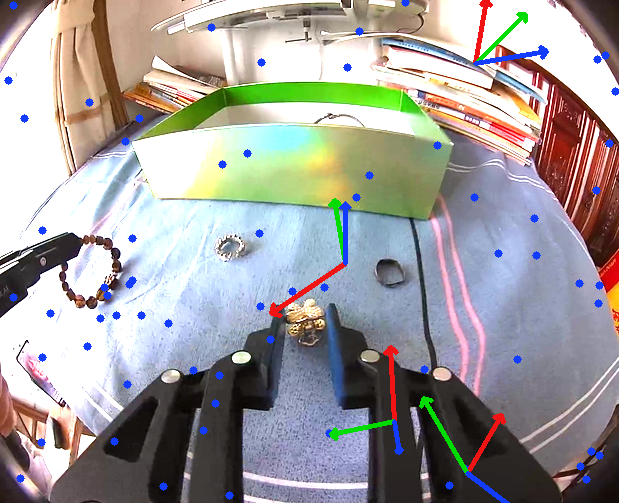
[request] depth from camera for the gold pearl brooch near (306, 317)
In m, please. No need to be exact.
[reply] ~0.12 meters.
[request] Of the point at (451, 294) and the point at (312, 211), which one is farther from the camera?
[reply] The point at (312, 211).
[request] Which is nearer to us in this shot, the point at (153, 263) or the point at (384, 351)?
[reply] The point at (384, 351).
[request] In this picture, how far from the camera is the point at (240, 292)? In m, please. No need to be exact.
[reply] ~0.15 meters.
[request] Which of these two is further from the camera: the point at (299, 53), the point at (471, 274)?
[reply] The point at (299, 53).
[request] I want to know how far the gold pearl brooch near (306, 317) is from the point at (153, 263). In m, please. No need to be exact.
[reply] ~0.14 meters.
